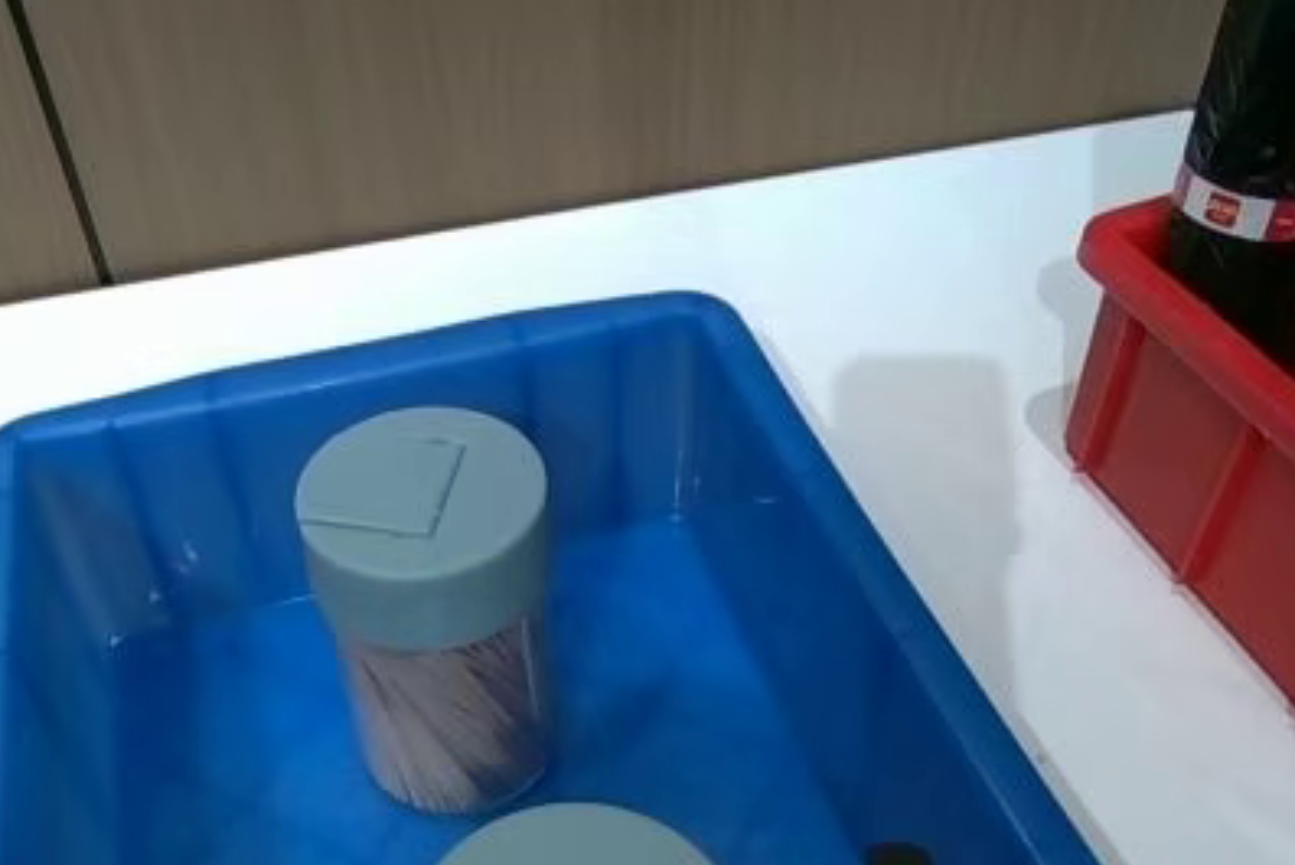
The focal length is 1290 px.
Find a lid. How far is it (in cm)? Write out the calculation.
Pixel: (425, 533)
Edge pixels: (301, 528), (546, 528)
Apparent size = 546 - 301 = 245 px
Physical size ~ 4.4 cm
Distance = focal length * physical size / apparent size = 1290 * 4.4 / 245 = 23.2 cm
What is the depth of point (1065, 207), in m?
0.48
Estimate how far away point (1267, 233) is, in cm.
29.1
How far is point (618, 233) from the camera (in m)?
0.47
